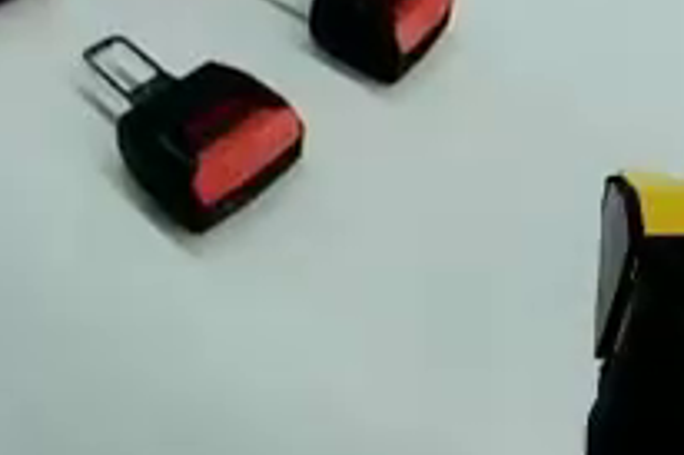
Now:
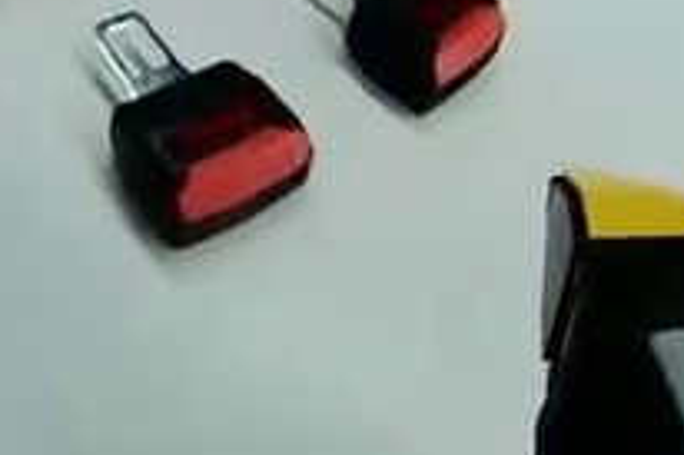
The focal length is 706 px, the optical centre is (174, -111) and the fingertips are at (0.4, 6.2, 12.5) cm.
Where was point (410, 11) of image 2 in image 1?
out of view
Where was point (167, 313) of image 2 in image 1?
[198, 291]
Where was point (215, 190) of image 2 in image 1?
[224, 173]
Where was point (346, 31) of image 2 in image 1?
[310, 23]
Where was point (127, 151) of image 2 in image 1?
[136, 153]
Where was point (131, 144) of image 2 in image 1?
[139, 147]
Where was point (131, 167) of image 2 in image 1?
[141, 167]
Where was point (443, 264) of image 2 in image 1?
[437, 211]
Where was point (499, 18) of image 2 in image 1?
out of view
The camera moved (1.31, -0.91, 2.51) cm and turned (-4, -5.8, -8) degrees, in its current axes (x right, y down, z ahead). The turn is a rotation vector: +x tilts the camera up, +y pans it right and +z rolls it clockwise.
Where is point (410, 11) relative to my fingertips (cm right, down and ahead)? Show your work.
Same point in image 1: out of view, so can't triangulate
Estimated depth ≈ 24.7 cm
Right of the camera ≈ 8.7 cm
Down from the camera ≈ 4.5 cm
Offset = (right, down, depth) − fingertips = (8.7, 4.5, 24.7) − (0.4, 6.2, 12.5) = (8.3, -1.7, 12.2) cm
Between the fingers? no
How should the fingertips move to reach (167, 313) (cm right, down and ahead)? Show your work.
Same point in image 1: (198, 291)
Lens distortion: too large to triangulate
Estimated depth ≈ 17.8 cm
Right of the camera ≈ -0.2 cm
Down from the camera ≈ 12.3 cm
Offset = (right, down, depth) − fingertips = (-0.2, 12.3, 17.8) − (0.4, 6.2, 12.5) = (-0.6, 6.1, 5.3) cm
Between the fingers? no
